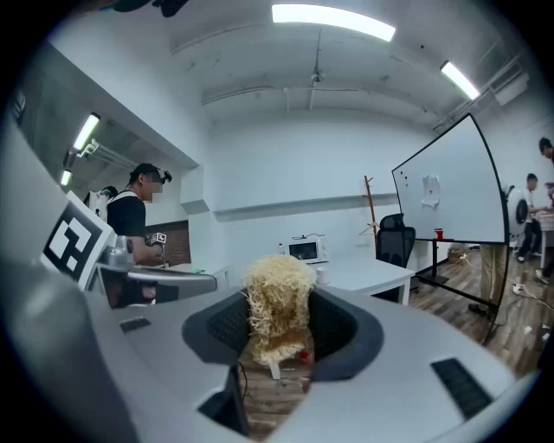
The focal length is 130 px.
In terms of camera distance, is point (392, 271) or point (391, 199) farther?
point (391, 199)

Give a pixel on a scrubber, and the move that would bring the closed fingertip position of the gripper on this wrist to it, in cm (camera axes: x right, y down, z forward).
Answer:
(278, 307), offset (0.5, 1.4, -1.7)

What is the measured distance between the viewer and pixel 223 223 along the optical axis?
5.885 feet

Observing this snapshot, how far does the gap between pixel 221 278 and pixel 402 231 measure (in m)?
2.062

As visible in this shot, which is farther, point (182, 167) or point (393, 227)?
point (182, 167)

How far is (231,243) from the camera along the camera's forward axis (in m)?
1.761

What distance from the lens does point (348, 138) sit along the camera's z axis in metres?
1.655

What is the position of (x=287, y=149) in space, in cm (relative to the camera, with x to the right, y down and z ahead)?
(9.1, -99.0, 169.1)

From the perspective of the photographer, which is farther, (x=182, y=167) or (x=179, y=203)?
(x=179, y=203)

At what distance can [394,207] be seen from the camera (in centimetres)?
163.4

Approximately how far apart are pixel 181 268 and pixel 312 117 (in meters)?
2.803

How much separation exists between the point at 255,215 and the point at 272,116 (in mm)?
1600

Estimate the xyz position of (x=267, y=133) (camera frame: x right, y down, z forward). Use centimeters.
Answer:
(-19.9, -128.7, 173.2)

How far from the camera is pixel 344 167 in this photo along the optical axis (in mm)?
1619

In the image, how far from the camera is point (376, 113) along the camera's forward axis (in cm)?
166.1

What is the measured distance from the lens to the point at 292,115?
1743 mm

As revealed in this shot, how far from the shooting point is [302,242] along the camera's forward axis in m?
1.235

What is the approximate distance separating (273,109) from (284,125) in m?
0.397
